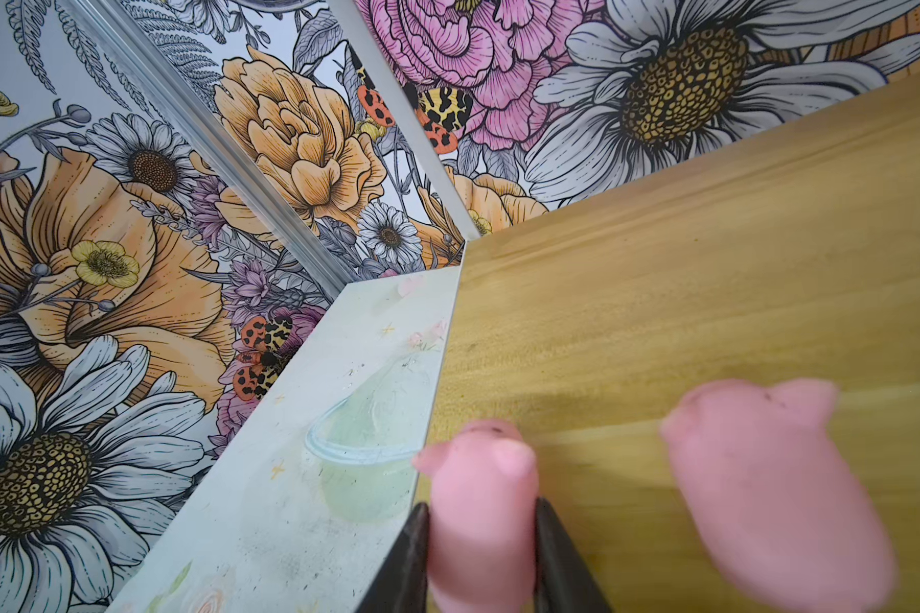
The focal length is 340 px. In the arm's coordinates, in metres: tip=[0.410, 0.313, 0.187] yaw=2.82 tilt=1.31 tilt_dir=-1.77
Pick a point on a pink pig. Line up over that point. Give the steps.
Pink pig: pixel (481, 509)
Going straight down, the gripper lands at: (477, 521)
Gap right in the picture ≈ 0.007 m
Gap up in the picture ≈ -0.002 m
Picture right, in the arm's axes = (cos(yaw), sin(yaw)) = (cos(2.82), sin(2.82)) = (-0.949, 0.316)
Picture up, in the arm's axes = (-sin(yaw), cos(yaw)) = (-0.316, -0.949)
Move = gap right · picture right + gap up · picture up = 0.007 · (-0.949, 0.316) + (-0.002) · (-0.316, -0.949) = (-0.006, 0.004) m
Target = tip + move = (0.410, 0.313) + (-0.006, 0.004) = (0.404, 0.317) m
Distance to move = √((-0.006)² + 0.004²) = 0.007 m
Lined up already (within 0.02 m)? 0.007 < 0.02, so yes
